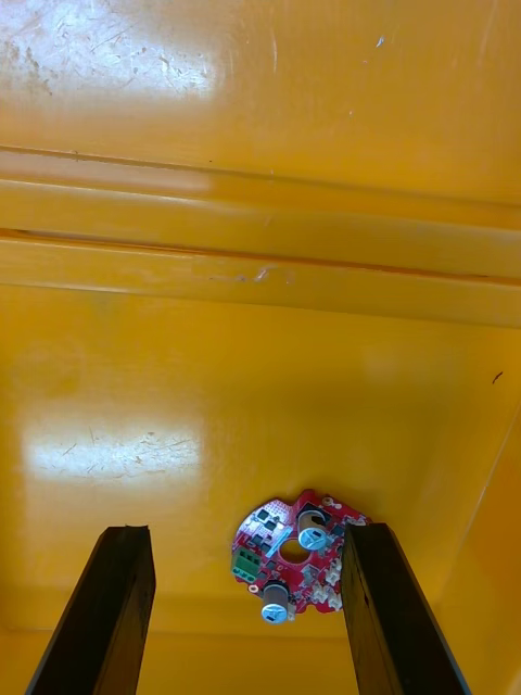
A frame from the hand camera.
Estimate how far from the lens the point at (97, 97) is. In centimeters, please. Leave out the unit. 16.8
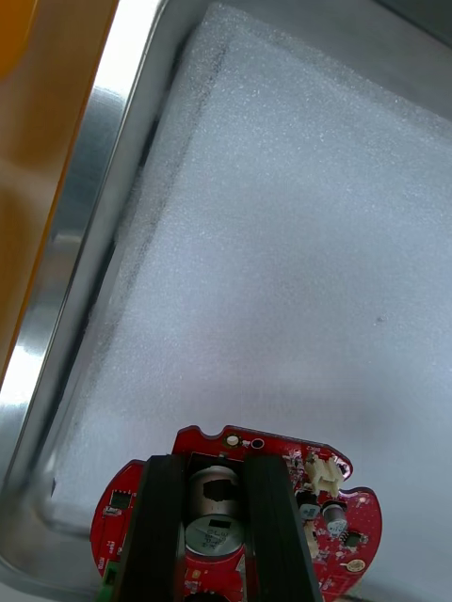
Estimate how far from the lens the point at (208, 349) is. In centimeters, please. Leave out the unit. 15.1
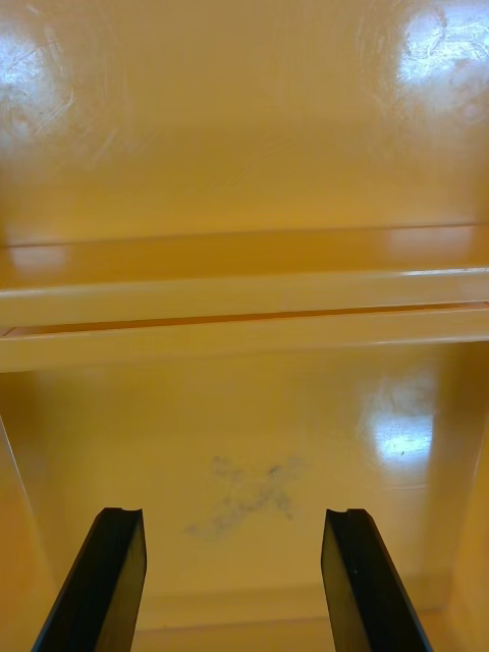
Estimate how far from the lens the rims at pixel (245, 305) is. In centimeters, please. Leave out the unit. 14.9
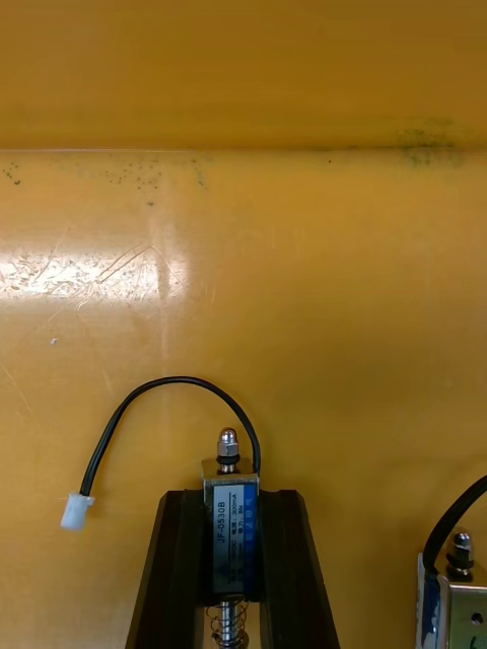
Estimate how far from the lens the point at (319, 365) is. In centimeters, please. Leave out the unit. 11.2
